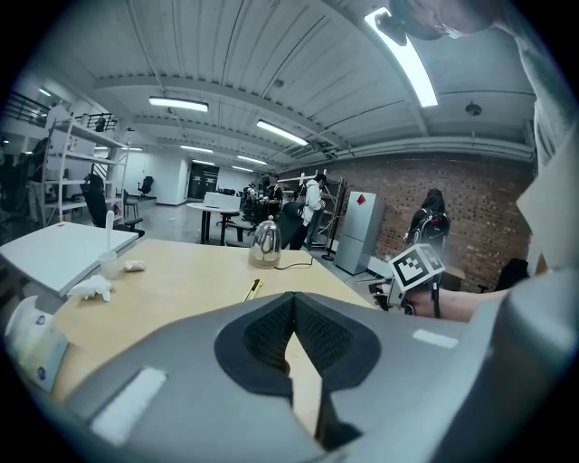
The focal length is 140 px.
I'm trying to figure out if pixel (x=223, y=156) or pixel (x=401, y=274) is closer to the camera. Which?

The nearer one is pixel (x=401, y=274).

what's the real distance pixel (x=223, y=156) to pixel (x=224, y=122)
Round it.

It comes to 1.9 meters.

Is pixel (x=224, y=122) nearer to the camera than pixel (x=383, y=294), or the other way round?

Pixel (x=383, y=294), by the look of it.

Work out how far pixel (x=315, y=152) is from the camera's viewpoint. Round it.

That's 3.4 meters.

is pixel (x=185, y=201) nearer to camera compared to pixel (x=177, y=128)

no

Tell me how far it is between pixel (x=177, y=128) and pixel (x=383, y=294). Round it.

It comes to 5.2 meters.

Distance between pixel (x=401, y=274) and pixel (x=185, y=201) please
Round it.

They're about 6.8 meters apart.

